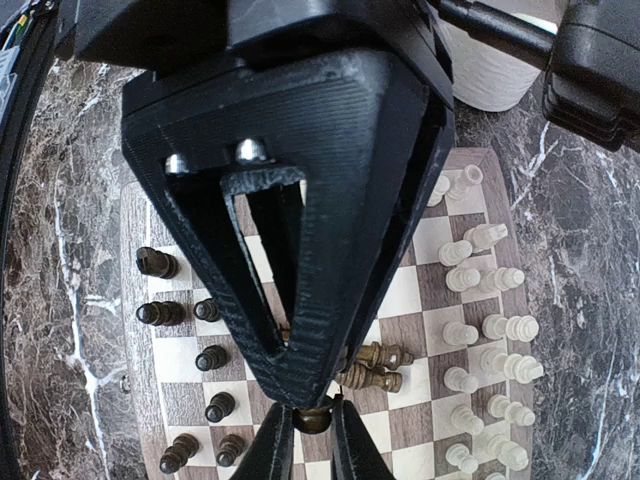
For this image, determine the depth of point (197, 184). ~72 mm
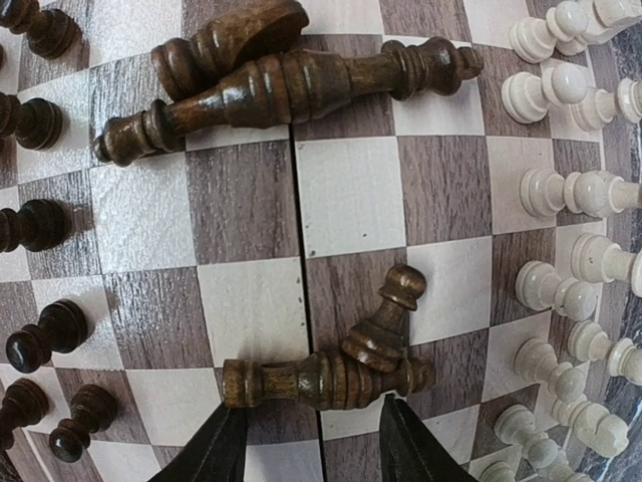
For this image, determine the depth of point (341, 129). ~88 mm
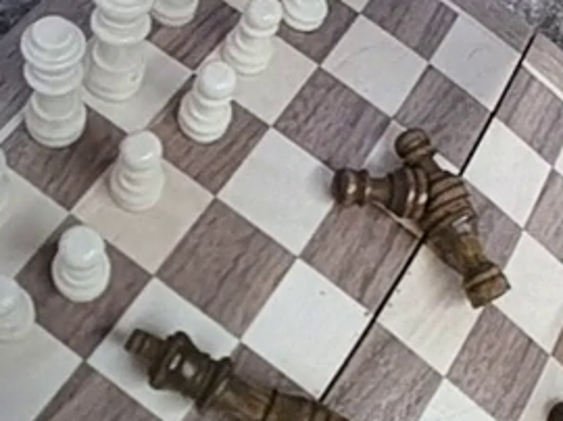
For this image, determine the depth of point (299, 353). ~200 mm
